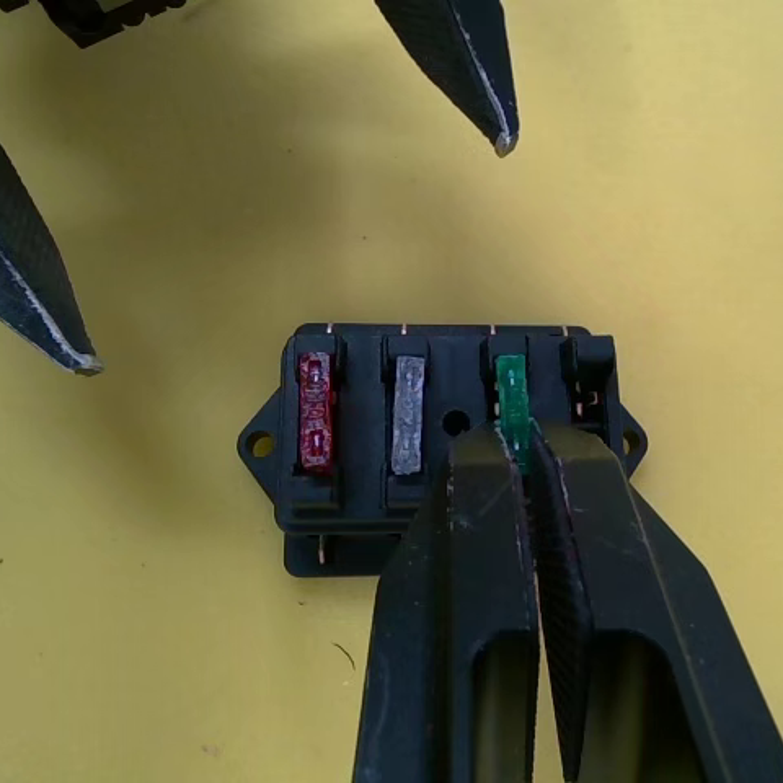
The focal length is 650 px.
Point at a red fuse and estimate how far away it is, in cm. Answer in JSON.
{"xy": [315, 411], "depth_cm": 11.5}
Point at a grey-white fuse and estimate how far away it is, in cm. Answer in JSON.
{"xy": [410, 415], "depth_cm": 11.9}
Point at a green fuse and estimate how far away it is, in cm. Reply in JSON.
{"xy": [509, 392], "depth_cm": 11.1}
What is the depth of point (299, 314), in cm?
14.1
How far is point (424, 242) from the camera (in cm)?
14.7
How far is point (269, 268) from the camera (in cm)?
14.2
